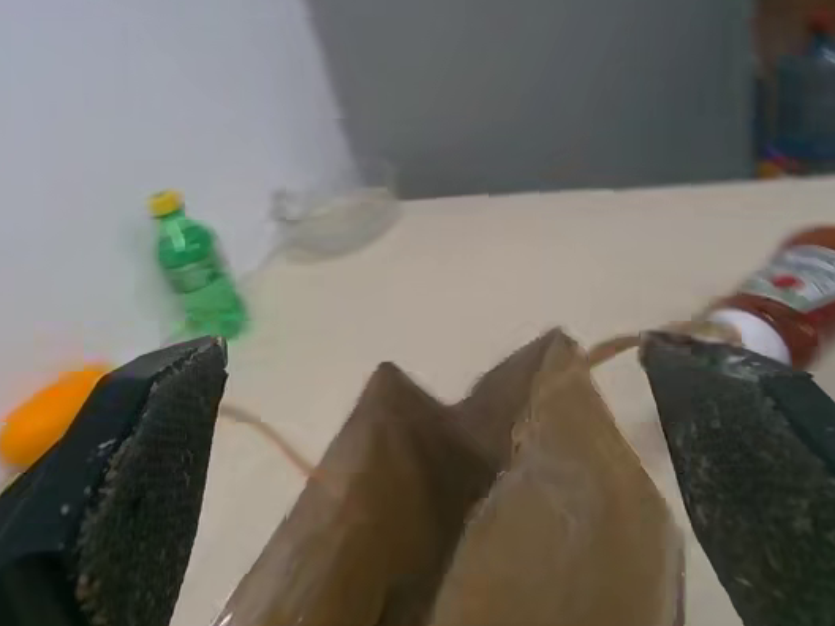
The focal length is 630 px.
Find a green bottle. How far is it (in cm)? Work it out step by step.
Position in the image: (192, 264)
Edge pixels: (167, 276), (220, 256)
Apparent size = √((220 - 167)² + (276 - 256)²) = 57 px
Real size ≈ 5.3 cm
Distance = focal length · real size / apparent size = 630 · 5.3 / 57 = 58.6 cm
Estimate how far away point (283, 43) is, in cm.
82.2
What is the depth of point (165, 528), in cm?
7.7
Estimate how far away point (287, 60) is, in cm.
82.9
